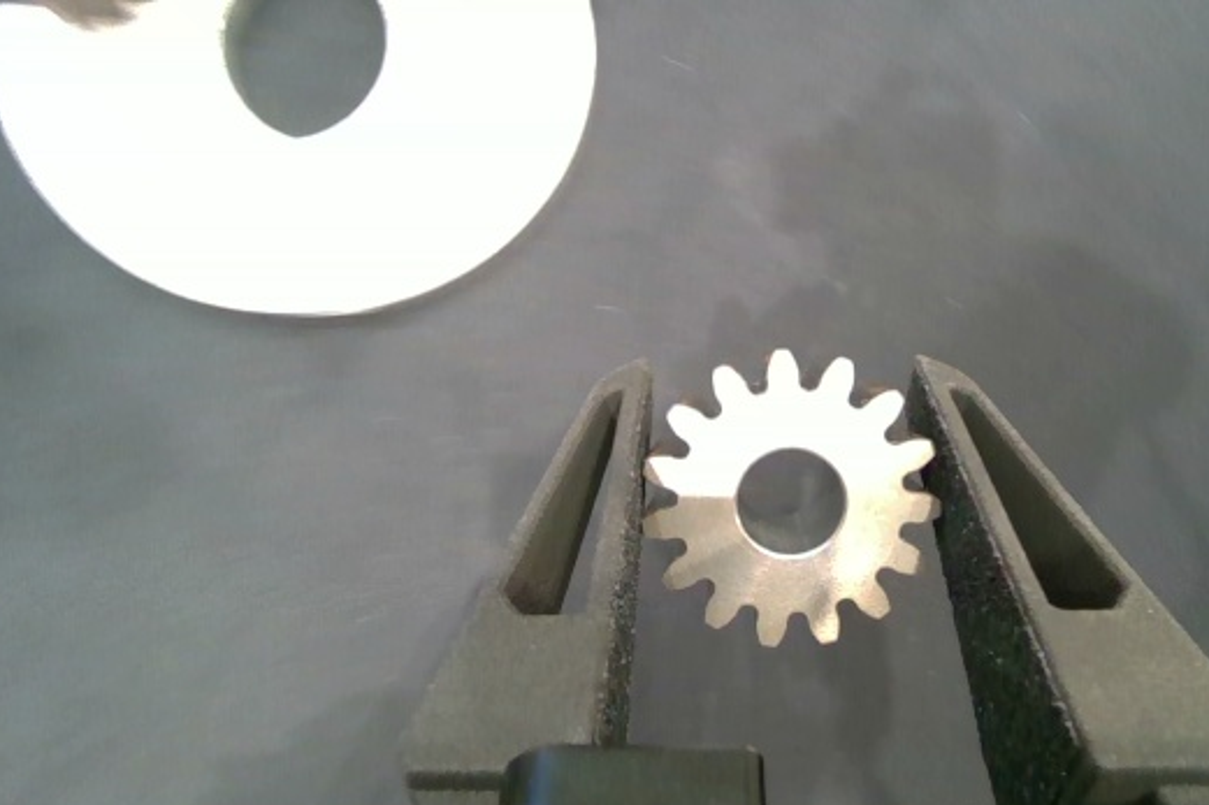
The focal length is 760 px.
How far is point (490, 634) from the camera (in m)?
0.073
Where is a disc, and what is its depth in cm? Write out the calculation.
Position in the image: (421, 189)
Edges: (15, 157), (572, 157)
Apparent span = 572 − 15 = 557 px
Real span ≈ 13.6 cm
Depth = focal length × real span ÷ apparent span = 760 × 13.6 ÷ 557 = 18.6 cm
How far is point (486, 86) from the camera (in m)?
0.194
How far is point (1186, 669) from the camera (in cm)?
6.9
